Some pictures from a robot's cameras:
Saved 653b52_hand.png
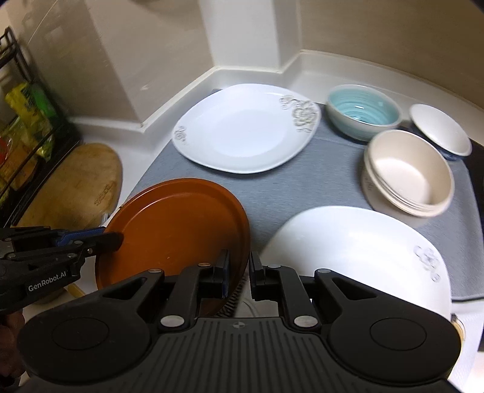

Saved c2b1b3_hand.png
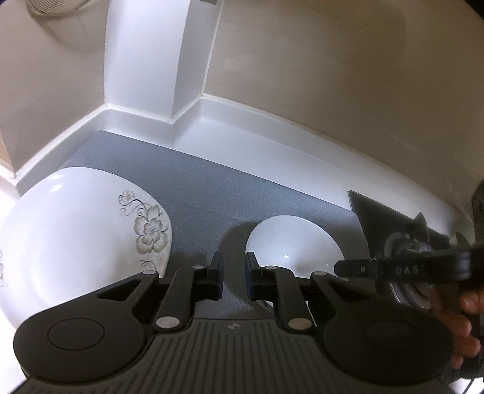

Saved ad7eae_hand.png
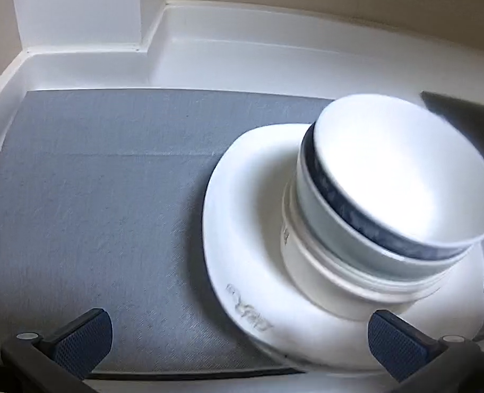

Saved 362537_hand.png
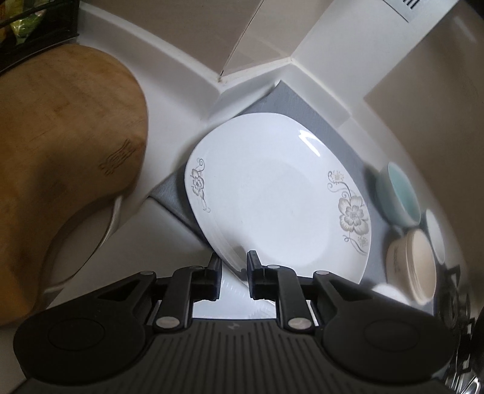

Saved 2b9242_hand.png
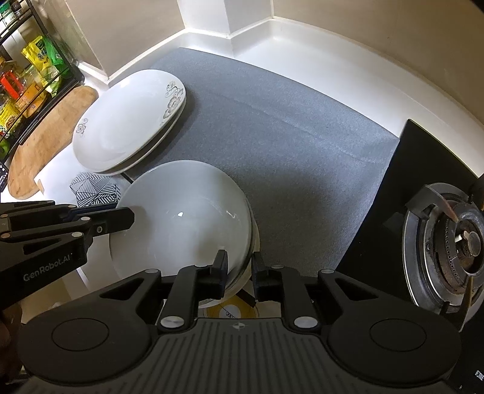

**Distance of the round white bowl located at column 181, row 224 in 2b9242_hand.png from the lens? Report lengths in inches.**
7.1 inches

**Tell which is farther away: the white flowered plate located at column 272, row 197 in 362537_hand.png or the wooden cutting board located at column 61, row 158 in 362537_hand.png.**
The white flowered plate

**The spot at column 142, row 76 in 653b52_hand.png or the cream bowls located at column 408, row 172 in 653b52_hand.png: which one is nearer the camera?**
The cream bowls located at column 408, row 172 in 653b52_hand.png

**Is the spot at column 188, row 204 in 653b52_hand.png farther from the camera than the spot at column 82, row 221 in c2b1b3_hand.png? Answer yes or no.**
No

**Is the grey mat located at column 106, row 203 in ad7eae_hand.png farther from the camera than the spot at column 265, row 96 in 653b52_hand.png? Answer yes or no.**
No

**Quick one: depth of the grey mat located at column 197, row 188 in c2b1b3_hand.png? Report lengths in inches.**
13.0 inches

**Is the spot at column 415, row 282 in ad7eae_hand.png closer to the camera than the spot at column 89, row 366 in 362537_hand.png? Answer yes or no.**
No

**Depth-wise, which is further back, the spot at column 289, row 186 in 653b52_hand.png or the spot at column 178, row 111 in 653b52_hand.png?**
The spot at column 178, row 111 in 653b52_hand.png

